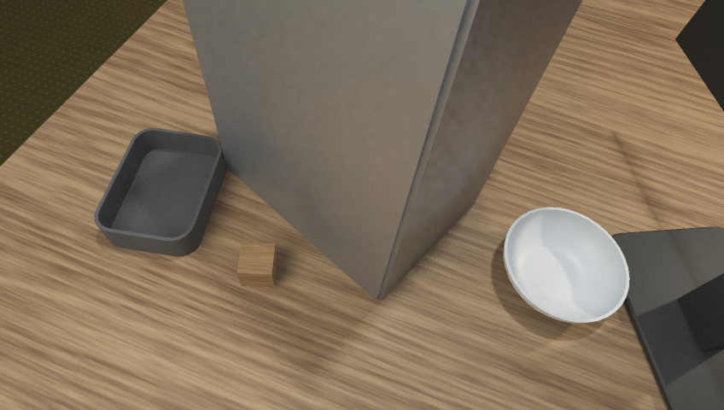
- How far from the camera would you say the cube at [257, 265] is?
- 46.2cm
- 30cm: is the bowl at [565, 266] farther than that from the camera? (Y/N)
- Y
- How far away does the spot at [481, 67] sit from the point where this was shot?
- 25.2cm
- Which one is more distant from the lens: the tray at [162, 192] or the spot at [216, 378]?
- the tray at [162, 192]
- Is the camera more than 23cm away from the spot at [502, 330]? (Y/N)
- Y
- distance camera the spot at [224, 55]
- 37.8cm
